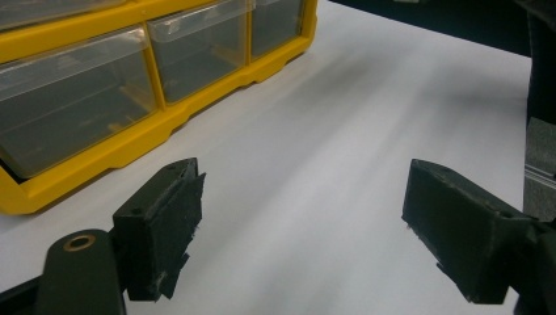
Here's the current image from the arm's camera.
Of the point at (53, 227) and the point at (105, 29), the point at (53, 227) is lower.
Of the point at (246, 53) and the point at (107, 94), the point at (246, 53) is lower.
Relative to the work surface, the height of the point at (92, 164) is 0.022m.
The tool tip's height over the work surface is 0.114m.
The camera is 0.200m above the work surface.
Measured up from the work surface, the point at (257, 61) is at 0.026m.
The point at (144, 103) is 0.042m above the work surface.
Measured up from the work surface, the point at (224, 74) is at 0.030m.
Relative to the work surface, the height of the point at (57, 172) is 0.026m.
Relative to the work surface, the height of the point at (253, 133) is 0.000m.
